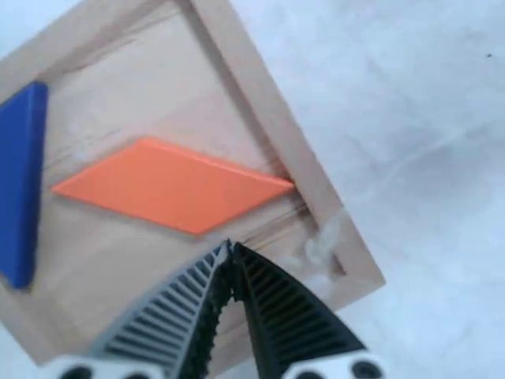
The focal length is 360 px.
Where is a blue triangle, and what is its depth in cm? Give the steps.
Position in the image: (24, 112)
Opposite edges: (10, 284), (25, 88)
Size in the image = √((25 - 10)² + (284 - 88)²) = 197 px
Physical size ≈ 7.4 cm
Distance from the camera = focal length · physical size / size in the image = 360 · 7.4 / 197 = 13.5 cm
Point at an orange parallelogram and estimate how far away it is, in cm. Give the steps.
Position in the image: (163, 183)
Opposite edges: (161, 223), (184, 148)
Size in the image = √((184 - 161)² + (223 - 148)²) = 78 px
Physical size ≈ 3.0 cm
Distance from the camera = focal length · physical size / size in the image = 360 · 3.0 / 78 = 13.8 cm
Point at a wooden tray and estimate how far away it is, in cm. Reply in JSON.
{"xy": [170, 70], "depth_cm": 12.6}
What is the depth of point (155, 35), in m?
0.12
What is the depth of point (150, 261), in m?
0.14
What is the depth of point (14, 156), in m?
0.13
